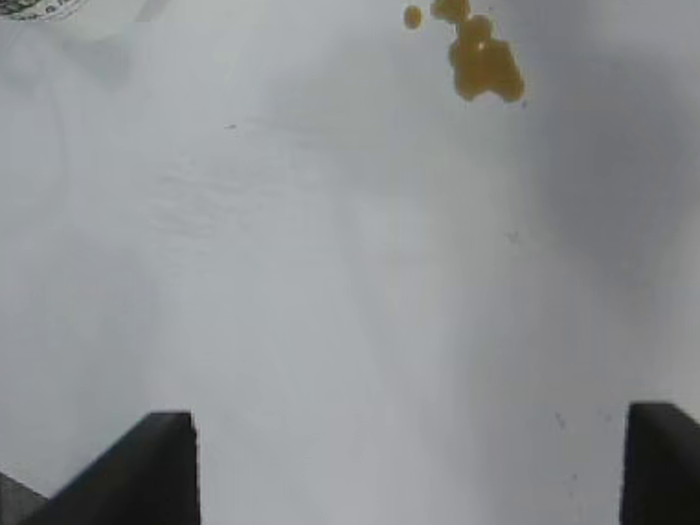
In the real scene, point x=445, y=63 and point x=598, y=417 are separated by 139 mm, point to point.
From point x=203, y=323 to point x=656, y=213 it is 217 mm.
The depth of point x=598, y=417 is 325 mm.
